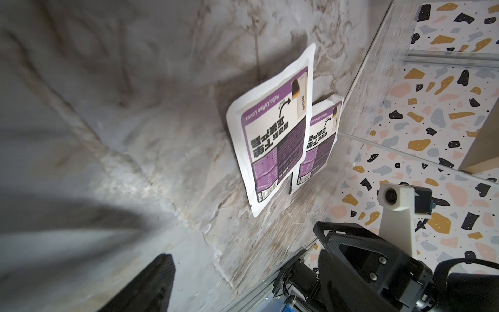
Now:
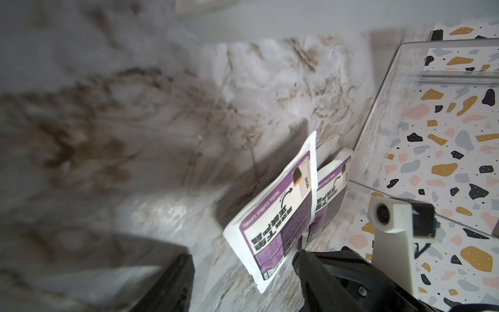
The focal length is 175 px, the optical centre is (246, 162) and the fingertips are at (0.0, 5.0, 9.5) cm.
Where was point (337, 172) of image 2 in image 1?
[328, 113]
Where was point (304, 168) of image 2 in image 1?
[302, 84]
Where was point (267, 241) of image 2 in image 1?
[264, 149]
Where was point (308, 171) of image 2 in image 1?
[305, 90]
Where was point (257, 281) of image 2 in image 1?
[252, 202]
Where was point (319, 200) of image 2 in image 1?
[311, 137]
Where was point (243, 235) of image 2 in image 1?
[243, 131]
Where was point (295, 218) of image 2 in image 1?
[290, 140]
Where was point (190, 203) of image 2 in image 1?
[196, 68]
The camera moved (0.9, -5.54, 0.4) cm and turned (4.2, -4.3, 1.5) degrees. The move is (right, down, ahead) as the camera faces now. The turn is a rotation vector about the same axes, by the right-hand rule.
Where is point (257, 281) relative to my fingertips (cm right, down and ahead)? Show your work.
In image 1: (252, 202)
Lens distortion: small
Without the rotation = (252, 202) rotated by (-4.2, 4.3, -1.5) degrees = (267, 216)
Shift in y = 216 - 281 = -65 px
Pixels from centre = 216 - 162 = 54 px
Depth = (focal length * move down - pixels from centre * move ahead) / shift = (175 * (-5.54) - 54 * 0.4) / (-65) = (-969.5 - 21.6) / (-65) = -991.1 / (-65) = 15.2 cm
Right of the camera ~ 1.0 cm
Down from the camera ~ 9.7 cm
From the fingertips = (right, down, depth) - fingertips = (1.0, 9.7, 15.2) - (0.0, 5.0, 9.5) = (1.0, 4.7, 5.7) cm
Between the fingers? no
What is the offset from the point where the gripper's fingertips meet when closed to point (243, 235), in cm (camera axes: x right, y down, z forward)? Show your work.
In image 1: (243, 131)
Lens distortion: small
Without the rotation = (243, 131) rotated by (-4.2, 4.3, -1.5) degrees = (255, 144)
Shift in y = 144 - 235 = -91 px
Pixels from centre = 144 - 162 = -18 px
Depth = (focal length * move down - pixels from centre * move ahead) / shift = (175 * (-5.54) - (-18) * 0.4) / (-91) = (-969.5 - (-7.2)) / (-91) = -962.3 / (-91) = 10.6 cm
Right of the camera ~ -0.2 cm
Down from the camera ~ 4.2 cm
From the fingertips = (right, down, depth) - fingertips = (-0.2, 4.2, 10.6) - (0.0, 5.0, 9.5) = (-0.2, -0.8, 1.1) cm
Between the fingers? maybe
